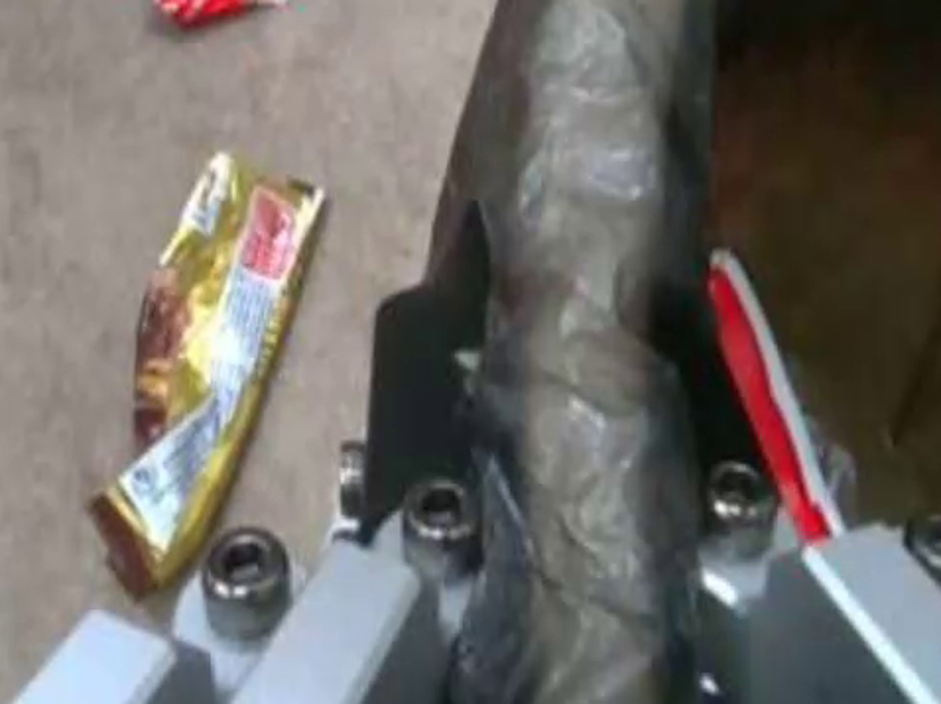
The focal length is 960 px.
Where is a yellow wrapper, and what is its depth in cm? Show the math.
Position in the image: (225, 286)
Edge pixels: (137, 359), (258, 401)
Size in pixels = √((258 − 137)² + (401 − 359)²) = 128 px
Actual size ≈ 6.2 cm
Depth = focal length × actual size / size in pixels = 960 × 6.2 / 128 = 46.5 cm
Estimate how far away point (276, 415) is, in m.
0.482
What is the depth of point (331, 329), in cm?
50.5
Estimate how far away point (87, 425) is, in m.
0.483
